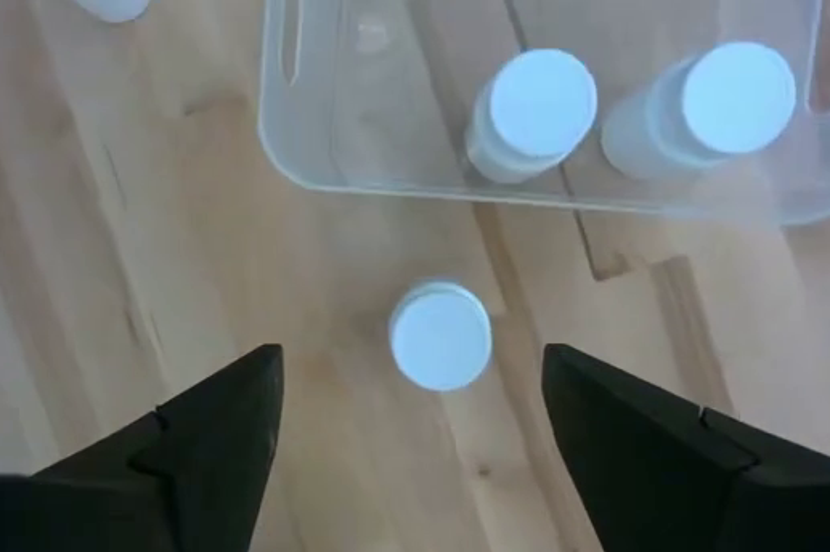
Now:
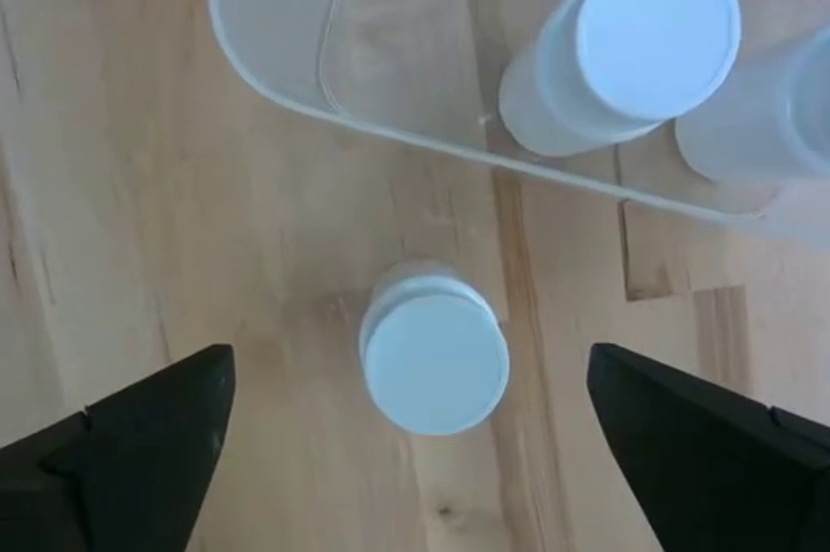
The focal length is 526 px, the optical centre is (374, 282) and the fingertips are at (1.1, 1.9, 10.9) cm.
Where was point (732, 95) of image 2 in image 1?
[622, 117]
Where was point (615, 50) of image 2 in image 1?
[519, 114]
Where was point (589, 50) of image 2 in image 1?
[499, 118]
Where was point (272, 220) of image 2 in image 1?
[314, 264]
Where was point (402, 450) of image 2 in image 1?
[441, 426]
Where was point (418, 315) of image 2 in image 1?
[422, 310]
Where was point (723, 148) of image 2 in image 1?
[631, 156]
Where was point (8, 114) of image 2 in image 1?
[118, 220]
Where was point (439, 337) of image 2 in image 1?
[441, 322]
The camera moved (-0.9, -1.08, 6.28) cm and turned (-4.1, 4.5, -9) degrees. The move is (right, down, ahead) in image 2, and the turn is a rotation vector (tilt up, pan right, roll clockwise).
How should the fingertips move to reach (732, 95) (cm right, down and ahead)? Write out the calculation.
Match in image 1: (622, 117)
Lens distortion: small
Corrected for the turn = (622, 117) rotated by (4.1, -4.5, 9) degrees = (603, 119)
Disparity in x = 603 − 732 = -129 px
Pixels from centre = 603 − 374 = 229 px
Depth = (focal length × move right − pixels from centre × move ahead) ÷ disparity = (526 × (-0.9) − 229 × 6.28) ÷ (-129) = (-473.4 − 1438.12) ÷ (-129) = -1911.52 ÷ (-129) = 14.8 cm
Right of the camera ≈ 10.2 cm
Down from the camera ≈ -5.4 cm
Offset = (right, down, depth) − fingertips = (10.2, -5.4, 14.8) − (1.1, 1.9, 10.9) = (9.1, -7.3, 3.9) cm
Between the fingers? no
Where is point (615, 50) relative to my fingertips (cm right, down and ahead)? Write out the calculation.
Match in image 1: (519, 114)
Lens distortion: small
Corrected for the turn = (519, 114) rotated by (4.1, -4.5, 9) degrees = (506, 97)
Disparity in x = 506 − 615 = -109 px
Pixels from centre = 506 − 374 = 132 px
Depth = (focal length × move right − pixels from centre × move ahead) ÷ disparity = (526 × (-0.9) − 132 × 6.28) ÷ (-109) = (-473.4 − 828.96) ÷ (-109) = -1302.36 ÷ (-109) = 11.9 cm
Right of the camera = (x − centre x) × depth ÷ focal length = (615 − 374) × 11.9 ÷ 526 = 5.5 cm
Down from the camera = (y − centre y) × depth ÷ focal length = (50 − 282) × 11.9 ÷ 526 = -5.2 cm
Offset = (right, down, depth) − fingertips = (5.5, -5.2, 11.9) − (1.1, 1.9, 10.9) = (4.4, -7.1, 1.0) cm
Between the fingers? no
